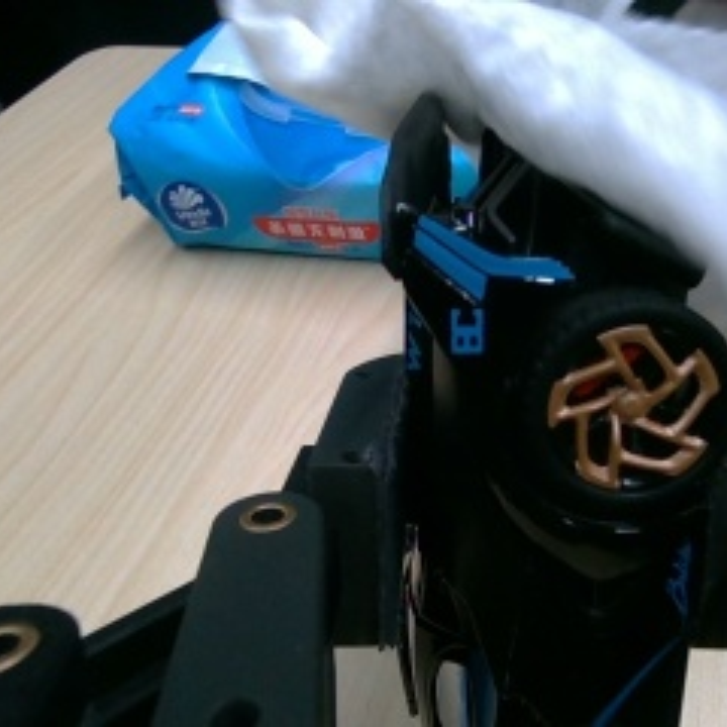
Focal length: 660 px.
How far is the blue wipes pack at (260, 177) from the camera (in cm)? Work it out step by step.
True size: about 13.4 cm
Endpoints: (140, 89), (372, 259)
Apparent size = sqrt((372 - 140)^2 + (259 - 89)^2) = 288 px
Distance = focal length * true size / apparent size = 660 * 13.4 / 288 = 30.7 cm
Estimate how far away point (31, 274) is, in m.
0.340
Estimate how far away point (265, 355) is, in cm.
28.5
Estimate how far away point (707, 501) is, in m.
0.072
